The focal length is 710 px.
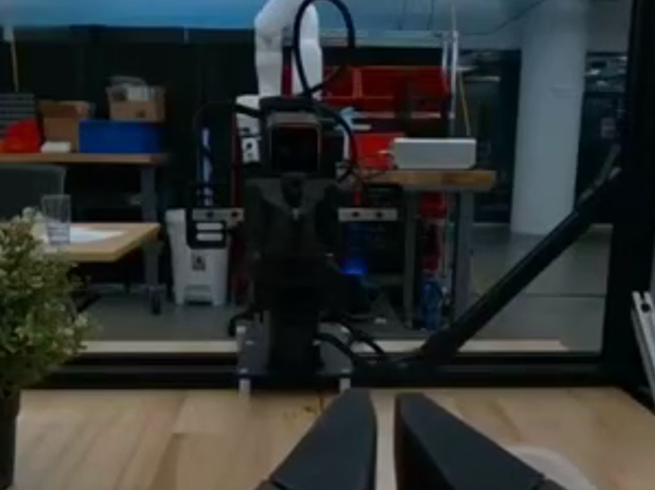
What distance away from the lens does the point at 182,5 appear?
222.05 inches

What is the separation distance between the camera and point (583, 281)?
4.979 metres

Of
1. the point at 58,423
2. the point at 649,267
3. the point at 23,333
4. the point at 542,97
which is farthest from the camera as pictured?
the point at 542,97

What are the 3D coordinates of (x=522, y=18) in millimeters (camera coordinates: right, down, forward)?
(1472, -1702, 5538)

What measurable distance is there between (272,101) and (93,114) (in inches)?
198.74

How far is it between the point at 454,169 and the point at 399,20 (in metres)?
3.120

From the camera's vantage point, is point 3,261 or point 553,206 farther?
point 553,206

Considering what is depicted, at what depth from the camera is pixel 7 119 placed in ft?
17.258

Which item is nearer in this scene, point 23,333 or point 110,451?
point 23,333

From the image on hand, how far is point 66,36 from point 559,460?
18.224 feet

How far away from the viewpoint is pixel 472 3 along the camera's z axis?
18.196 ft

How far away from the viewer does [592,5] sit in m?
5.524

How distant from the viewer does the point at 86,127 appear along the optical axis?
5006mm

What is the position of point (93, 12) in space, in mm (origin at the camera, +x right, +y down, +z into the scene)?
(-1800, -1777, 5578)

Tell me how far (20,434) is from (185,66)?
5.091m

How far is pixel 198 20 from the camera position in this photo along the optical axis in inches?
222.45

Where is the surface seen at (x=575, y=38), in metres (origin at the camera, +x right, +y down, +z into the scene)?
(1.851, -1.538, 5.469)

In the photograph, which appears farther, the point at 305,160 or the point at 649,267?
the point at 649,267

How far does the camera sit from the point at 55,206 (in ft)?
9.432

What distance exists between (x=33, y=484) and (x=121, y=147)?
15.446ft

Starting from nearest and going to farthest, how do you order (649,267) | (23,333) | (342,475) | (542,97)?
1. (342,475)
2. (23,333)
3. (649,267)
4. (542,97)

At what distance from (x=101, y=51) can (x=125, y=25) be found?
321mm

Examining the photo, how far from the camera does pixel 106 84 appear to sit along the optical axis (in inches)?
212.73
